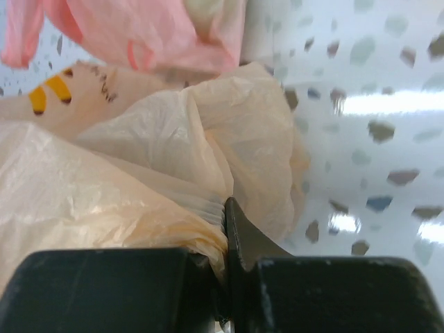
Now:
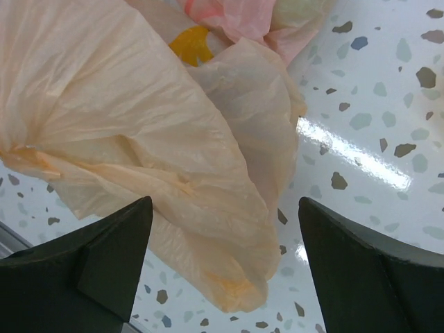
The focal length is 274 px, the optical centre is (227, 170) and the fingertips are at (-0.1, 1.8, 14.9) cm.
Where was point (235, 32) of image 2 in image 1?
[163, 55]
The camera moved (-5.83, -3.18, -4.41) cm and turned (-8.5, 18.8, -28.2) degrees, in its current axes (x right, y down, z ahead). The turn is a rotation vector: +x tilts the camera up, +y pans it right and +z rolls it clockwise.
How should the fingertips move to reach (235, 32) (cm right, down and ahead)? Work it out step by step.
Match in image 1: (163, 55)
Lens distortion: small
With the camera's turn undone = (163, 55) rotated by (8.5, -18.8, 28.2) degrees = (140, -56)
Shift in x = 140 - 235 = -95 px
Pixels from centre = 140 - 227 = -87 px
Depth = (focal length × move right - pixels from centre × move ahead) / shift = (274 × (-5.83) - (-87) × (-4.41)) / (-95) = (-1597.42 - 383.67) / (-95) = -1981.09 / (-95) = 20.9 cm
Right of the camera = (x - centre x) × depth / focal length = (235 - 227) × 20.9 / 274 = 0.6 cm
Down from the camera = (y - centre y) × depth / focal length = (32 - 170) × 20.9 / 274 = -10.5 cm
Offset = (right, down, depth) - fingertips = (0.6, -10.5, 20.9) - (-0.1, 1.8, 14.9) = (0.7, -12.3, 6.0) cm
Between the fingers? no
